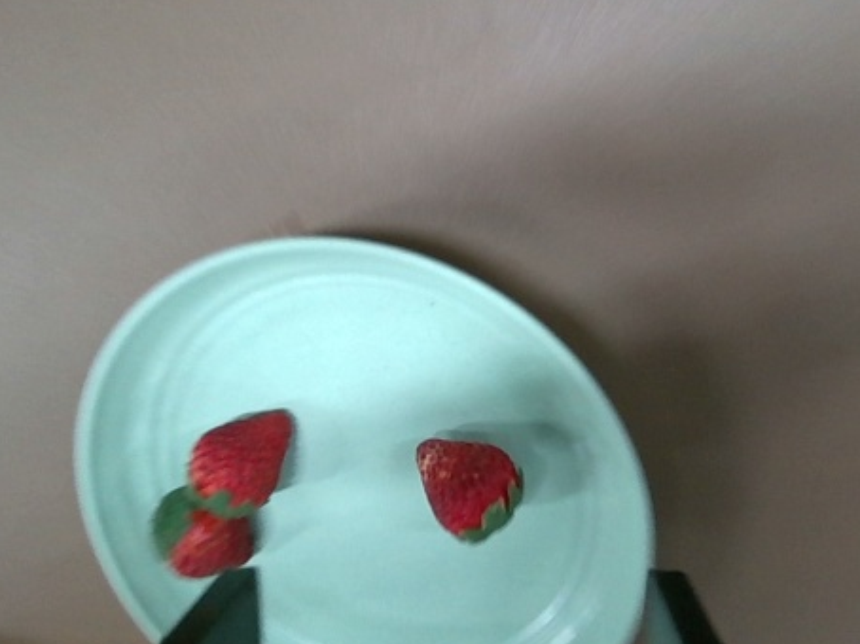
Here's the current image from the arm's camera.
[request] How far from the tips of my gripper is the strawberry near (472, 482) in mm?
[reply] around 63 mm
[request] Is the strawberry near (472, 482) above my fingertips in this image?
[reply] yes
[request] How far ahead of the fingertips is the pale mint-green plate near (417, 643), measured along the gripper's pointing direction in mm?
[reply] around 105 mm
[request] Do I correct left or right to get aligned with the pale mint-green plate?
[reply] left
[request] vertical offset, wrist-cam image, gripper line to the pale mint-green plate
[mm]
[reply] down by 71 mm
